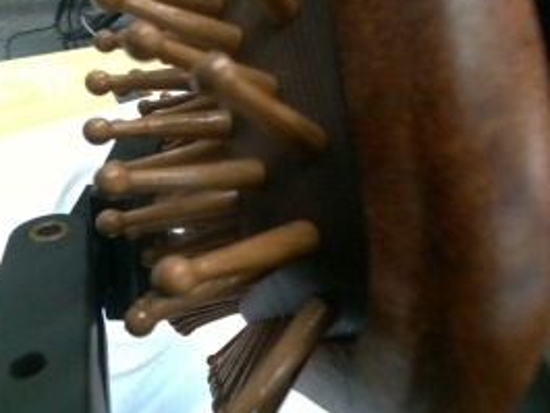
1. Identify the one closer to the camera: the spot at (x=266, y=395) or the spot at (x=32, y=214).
spot at (x=266, y=395)
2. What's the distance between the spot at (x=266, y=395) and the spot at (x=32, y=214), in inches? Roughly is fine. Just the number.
12
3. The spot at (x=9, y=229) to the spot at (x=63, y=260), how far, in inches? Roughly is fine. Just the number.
11
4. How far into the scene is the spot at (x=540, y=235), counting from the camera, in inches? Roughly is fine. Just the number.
2
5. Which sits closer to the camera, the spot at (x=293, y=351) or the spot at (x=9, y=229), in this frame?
spot at (x=293, y=351)
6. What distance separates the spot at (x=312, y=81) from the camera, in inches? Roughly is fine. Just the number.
3
